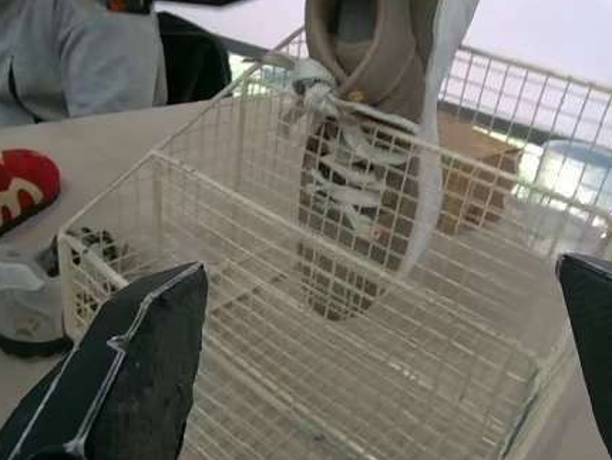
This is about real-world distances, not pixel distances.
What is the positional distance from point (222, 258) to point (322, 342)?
0.113 metres

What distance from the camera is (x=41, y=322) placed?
36.9cm

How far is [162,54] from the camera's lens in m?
0.924

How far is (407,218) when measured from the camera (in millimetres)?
328

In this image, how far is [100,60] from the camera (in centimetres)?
84.2

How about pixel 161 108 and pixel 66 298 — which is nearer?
pixel 66 298

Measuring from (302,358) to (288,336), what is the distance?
0.018 metres

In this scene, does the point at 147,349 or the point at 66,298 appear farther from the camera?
the point at 66,298

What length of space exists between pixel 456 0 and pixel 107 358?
298 mm

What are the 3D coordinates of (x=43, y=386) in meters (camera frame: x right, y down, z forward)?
(-0.030, 0.018, 0.066)

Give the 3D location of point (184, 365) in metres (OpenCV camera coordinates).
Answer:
(-0.020, 0.022, 0.093)

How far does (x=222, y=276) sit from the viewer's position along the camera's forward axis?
0.442 metres

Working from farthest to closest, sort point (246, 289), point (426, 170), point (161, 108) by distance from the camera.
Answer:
point (161, 108) → point (246, 289) → point (426, 170)

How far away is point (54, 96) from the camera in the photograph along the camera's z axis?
35.20 inches

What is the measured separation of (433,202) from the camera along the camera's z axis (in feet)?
1.070

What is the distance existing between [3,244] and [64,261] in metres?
0.187

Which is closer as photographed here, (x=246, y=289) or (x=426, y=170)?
(x=426, y=170)

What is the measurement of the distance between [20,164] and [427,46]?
0.371 meters

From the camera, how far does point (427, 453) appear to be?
33.0 centimetres

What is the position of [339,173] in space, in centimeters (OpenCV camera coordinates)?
(1.9, -3.3, 32.4)

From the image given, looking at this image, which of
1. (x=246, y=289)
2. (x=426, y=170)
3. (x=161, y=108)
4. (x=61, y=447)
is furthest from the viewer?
(x=161, y=108)

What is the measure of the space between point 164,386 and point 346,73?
0.246 metres

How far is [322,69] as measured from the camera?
0.300 meters
